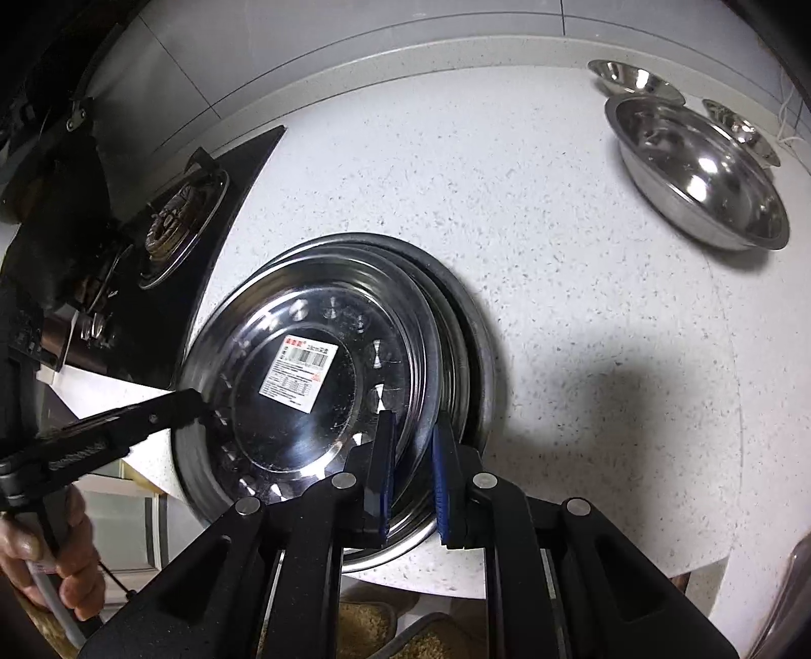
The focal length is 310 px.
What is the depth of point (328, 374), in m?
0.169
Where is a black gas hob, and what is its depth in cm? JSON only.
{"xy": [172, 223], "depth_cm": 33.0}
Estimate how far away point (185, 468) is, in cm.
15.5
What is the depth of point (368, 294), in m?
0.172
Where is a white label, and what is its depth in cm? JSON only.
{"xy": [304, 375], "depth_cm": 17.4}
